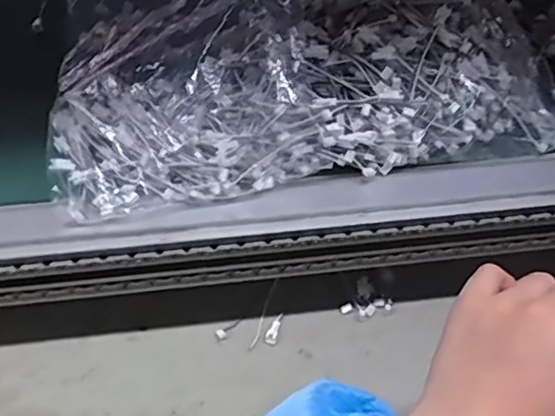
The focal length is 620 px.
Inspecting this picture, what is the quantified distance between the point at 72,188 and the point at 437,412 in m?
0.29

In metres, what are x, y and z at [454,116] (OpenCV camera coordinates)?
(0.131, -0.068, 0.454)

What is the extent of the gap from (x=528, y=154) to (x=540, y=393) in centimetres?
24.5

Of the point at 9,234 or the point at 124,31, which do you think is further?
the point at 124,31

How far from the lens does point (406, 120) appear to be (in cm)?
44.6

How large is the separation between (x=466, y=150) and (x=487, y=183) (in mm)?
29

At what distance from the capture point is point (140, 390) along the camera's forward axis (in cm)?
47.2

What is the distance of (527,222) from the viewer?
452 mm

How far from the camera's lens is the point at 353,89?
46.0 centimetres

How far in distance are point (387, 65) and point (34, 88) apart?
0.949 feet

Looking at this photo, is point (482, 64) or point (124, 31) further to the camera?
point (124, 31)

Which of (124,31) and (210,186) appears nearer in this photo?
(210,186)

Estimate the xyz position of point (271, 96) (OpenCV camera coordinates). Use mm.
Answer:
(-4, -80, 443)

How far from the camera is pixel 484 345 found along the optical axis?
287 millimetres

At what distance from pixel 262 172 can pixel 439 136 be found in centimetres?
13.6

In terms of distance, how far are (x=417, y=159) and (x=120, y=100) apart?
0.769 feet

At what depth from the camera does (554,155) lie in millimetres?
474

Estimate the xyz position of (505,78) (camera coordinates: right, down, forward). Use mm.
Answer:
(175, -99, 467)

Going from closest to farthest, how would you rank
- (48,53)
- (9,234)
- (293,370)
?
(9,234) → (293,370) → (48,53)

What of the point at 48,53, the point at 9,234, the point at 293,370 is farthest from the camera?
the point at 48,53

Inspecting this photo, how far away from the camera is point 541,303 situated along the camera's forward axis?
11.72 inches

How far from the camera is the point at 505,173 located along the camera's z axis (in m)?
0.47

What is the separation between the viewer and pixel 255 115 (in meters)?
0.45
